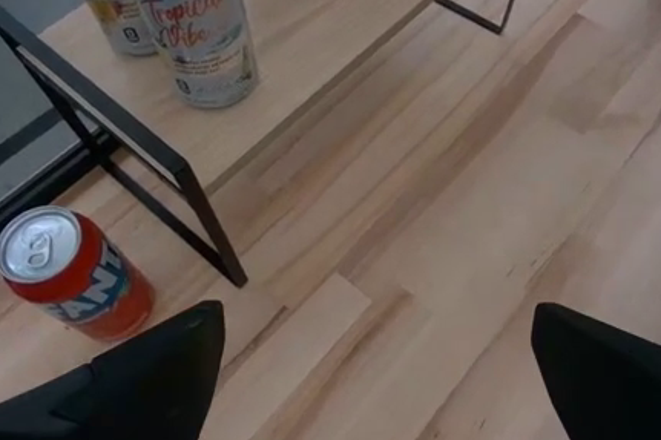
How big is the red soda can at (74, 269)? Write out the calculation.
True span ~ 12.5 cm
Opposite edges: (5, 229), (149, 313)
Apparent span = sqrt((149 - 5)**2 + (313 - 229)**2) = 167 px
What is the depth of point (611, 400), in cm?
8.1
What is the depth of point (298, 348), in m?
0.400
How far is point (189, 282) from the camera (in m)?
0.427
